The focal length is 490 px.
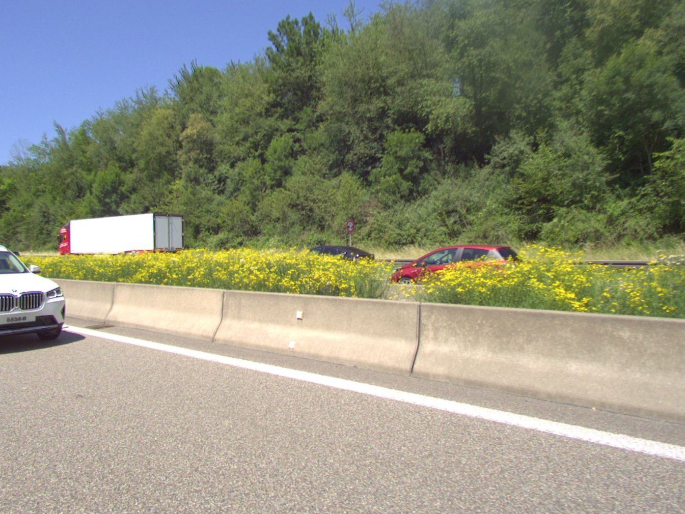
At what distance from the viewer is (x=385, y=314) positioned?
242 inches

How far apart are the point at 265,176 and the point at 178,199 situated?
16.8 meters

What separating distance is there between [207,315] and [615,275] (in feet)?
19.1

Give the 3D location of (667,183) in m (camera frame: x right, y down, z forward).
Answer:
(16.80, -3.76, 27.68)

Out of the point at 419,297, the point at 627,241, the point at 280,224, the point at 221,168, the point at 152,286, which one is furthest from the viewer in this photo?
the point at 221,168

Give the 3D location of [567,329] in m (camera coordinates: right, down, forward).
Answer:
(2.15, 0.68, 5.05)

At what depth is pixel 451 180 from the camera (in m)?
38.0

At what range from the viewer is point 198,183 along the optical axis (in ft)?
188

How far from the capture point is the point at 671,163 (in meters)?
27.7

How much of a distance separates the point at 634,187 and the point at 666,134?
3245mm

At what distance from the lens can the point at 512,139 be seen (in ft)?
129

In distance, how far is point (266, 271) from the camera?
8.19 m

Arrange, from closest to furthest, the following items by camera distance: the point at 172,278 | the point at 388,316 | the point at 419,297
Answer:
the point at 388,316
the point at 419,297
the point at 172,278

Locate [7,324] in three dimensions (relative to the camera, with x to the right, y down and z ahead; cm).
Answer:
(-600, 118, 816)

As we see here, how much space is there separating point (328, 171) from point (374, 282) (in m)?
42.1

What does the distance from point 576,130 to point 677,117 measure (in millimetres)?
5602

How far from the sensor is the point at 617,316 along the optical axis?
4798 mm

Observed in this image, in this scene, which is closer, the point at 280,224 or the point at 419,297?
the point at 419,297

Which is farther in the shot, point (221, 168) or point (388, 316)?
point (221, 168)

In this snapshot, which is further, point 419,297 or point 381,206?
point 381,206

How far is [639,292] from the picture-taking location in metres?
5.47

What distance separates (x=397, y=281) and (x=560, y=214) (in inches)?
1123

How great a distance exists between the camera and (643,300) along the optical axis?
5.44 meters
